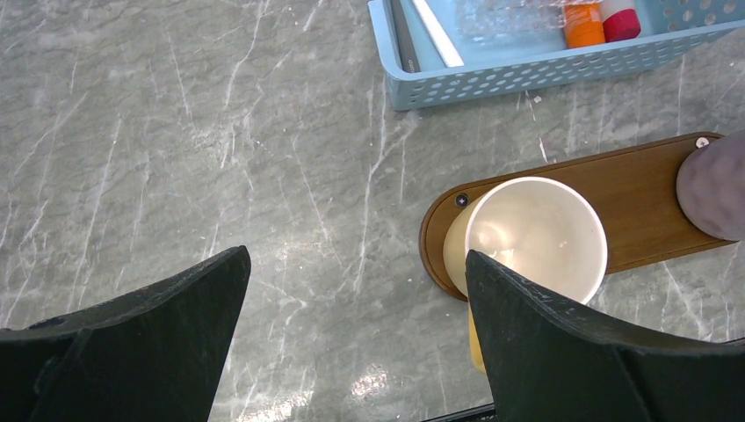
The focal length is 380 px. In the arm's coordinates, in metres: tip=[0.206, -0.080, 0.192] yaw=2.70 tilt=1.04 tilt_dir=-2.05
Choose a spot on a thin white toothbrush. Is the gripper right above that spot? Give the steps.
Thin white toothbrush: at (443, 44)
Going straight down, the gripper lands at: (350, 266)
Gap right in the picture ≈ 0.080 m
Gap up in the picture ≈ 0.201 m
Picture right, in the arm's axes = (cos(yaw), sin(yaw)) = (cos(2.70), sin(2.70)) = (-0.904, 0.427)
Picture up, in the arm's axes = (-sin(yaw), cos(yaw)) = (-0.427, -0.904)
Move = gap right × picture right + gap up × picture up = 0.080 × (-0.904, 0.427) + 0.201 × (-0.427, -0.904) = (-0.158, -0.148) m
New position = tip + move = (0.206, -0.080) + (-0.158, -0.148) = (0.048, -0.228) m
Length of the move = √((-0.158)² + (-0.148)²) = 0.216 m
Lined up (within 0.02 m)? 0.216 ≥ 0.02, so no
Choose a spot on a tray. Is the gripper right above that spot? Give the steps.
Tray: at (622, 179)
Going straight down, the gripper lands at: (350, 266)
Gap right in the picture ≈ 0.231 m
Gap up in the picture ≈ 0.076 m
Picture right, in the arm's axes = (cos(yaw), sin(yaw)) = (cos(2.70), sin(2.70)) = (-0.904, 0.427)
Picture up, in the arm's axes = (-sin(yaw), cos(yaw)) = (-0.427, -0.904)
Move = gap right × picture right + gap up × picture up = 0.231 × (-0.904, 0.427) + 0.076 × (-0.427, -0.904) = (-0.241, 0.030) m
New position = tip + move = (0.206, -0.080) + (-0.241, 0.030) = (-0.035, -0.050) m
Length of the move = √((-0.241)² + 0.030²) = 0.243 m
Lined up (within 0.02 m)? 0.243 ≥ 0.02, so no
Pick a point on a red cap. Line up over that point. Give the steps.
Red cap: at (622, 26)
Going straight down, the gripper lands at: (350, 266)
Gap right in the picture ≈ 0.236 m
Gap up in the picture ≈ 0.214 m
Picture right, in the arm's axes = (cos(yaw), sin(yaw)) = (cos(2.70), sin(2.70)) = (-0.904, 0.427)
Picture up, in the arm's axes = (-sin(yaw), cos(yaw)) = (-0.427, -0.904)
Move = gap right × picture right + gap up × picture up = 0.236 × (-0.904, 0.427) + 0.214 × (-0.427, -0.904) = (-0.305, -0.093) m
New position = tip + move = (0.206, -0.080) + (-0.305, -0.093) = (-0.099, -0.173) m
Length of the move = √((-0.305)² + (-0.093)²) = 0.319 m
Lined up before moving (within 0.02 m)? 0.319 ≥ 0.02, so no
